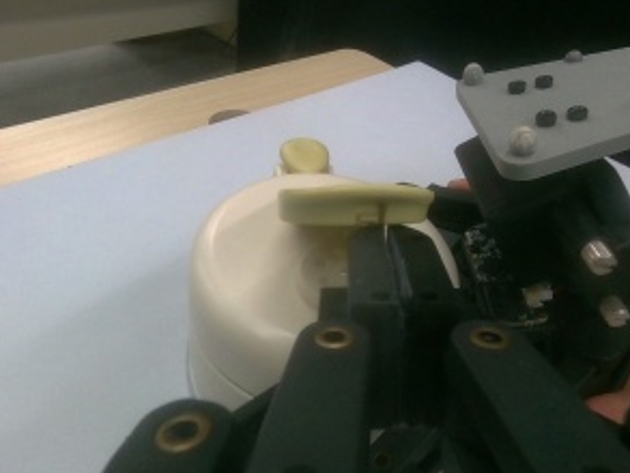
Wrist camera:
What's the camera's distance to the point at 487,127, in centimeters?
Estimated at 10.6 centimeters.
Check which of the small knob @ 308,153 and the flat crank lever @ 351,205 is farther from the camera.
It's the small knob.
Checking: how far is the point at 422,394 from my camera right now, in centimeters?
Around 8.0 centimeters.
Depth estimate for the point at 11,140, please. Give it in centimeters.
About 36.9 centimeters from the camera.
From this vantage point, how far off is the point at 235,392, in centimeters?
Depth: 10.1 centimeters.
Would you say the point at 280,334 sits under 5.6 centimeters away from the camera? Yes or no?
no
